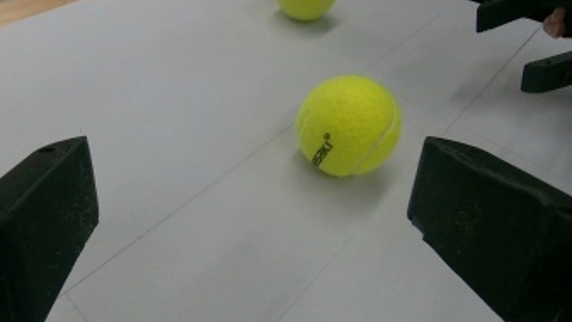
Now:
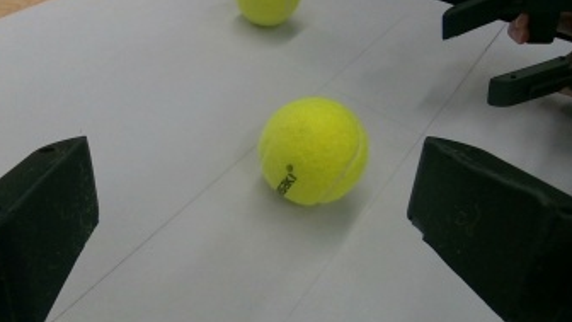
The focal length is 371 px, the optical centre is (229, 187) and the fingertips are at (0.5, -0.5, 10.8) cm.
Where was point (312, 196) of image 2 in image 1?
[346, 167]
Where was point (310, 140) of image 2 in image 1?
[347, 110]
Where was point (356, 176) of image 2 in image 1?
[389, 148]
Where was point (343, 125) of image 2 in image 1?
[378, 98]
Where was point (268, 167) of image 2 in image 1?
[305, 138]
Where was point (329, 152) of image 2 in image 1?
[364, 122]
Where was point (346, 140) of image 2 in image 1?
[381, 112]
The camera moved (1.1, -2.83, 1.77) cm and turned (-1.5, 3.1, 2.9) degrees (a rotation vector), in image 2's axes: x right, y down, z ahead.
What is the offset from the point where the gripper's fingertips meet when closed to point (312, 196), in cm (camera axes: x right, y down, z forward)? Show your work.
Same point in image 1: (346, 167)
Lens distortion: small
Corrected for the turn = (346, 167) rotated by (1.5, -3.1, -2.9) degrees = (323, 152)
Parallax in y = 152 - 196 = -44 px
Pixels from centre = 152 - 187 = -35 px
Depth = (focal length * move down - pixels from centre * move ahead) / parallax = (371 * (-2.83) - (-35) * 1.77) / (-44) = (-1049.93 - (-61.95)) / (-44) = -987.98 / (-44) = 22.5 cm
Right of the camera = (x - centre x) * depth / focal length = (312 - 229) * 22.5 / 371 = 5.0 cm
Down from the camera = (y - centre y) * depth / focal length = (196 - 187) * 22.5 / 371 = 0.5 cm
From the fingertips = (right, down, depth) - fingertips = (5.0, 0.5, 22.5) - (0.5, -0.5, 10.8) = (4.5, 1.0, 11.7) cm
Is that point where the fingertips would close? no
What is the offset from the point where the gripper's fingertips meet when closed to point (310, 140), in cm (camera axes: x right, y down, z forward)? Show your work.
Same point in image 1: (347, 110)
Lens distortion: small
Corrected for the turn = (347, 110) rotated by (1.5, -3.1, -2.9) degrees = (322, 96)
Parallax in y = 96 - 140 = -44 px
Pixels from centre = 96 - 187 = -91 px
Depth = (focal length * move down - pixels from centre * move ahead) / parallax = (371 * (-2.83) - (-91) * 1.77) / (-44) = (-1049.93 - (-161.07)) / (-44) = -888.86 / (-44) = 20.2 cm
Right of the camera = (x - centre x) * depth / focal length = (310 - 229) * 20.2 / 371 = 4.4 cm
Down from the camera = (y - centre y) * depth / focal length = (140 - 187) * 20.2 / 371 = -2.6 cm
From the fingertips = (right, down, depth) - fingertips = (4.4, -2.6, 20.2) - (0.5, -0.5, 10.8) = (3.9, -2.1, 9.4) cm
Is that point where the fingertips would close? no
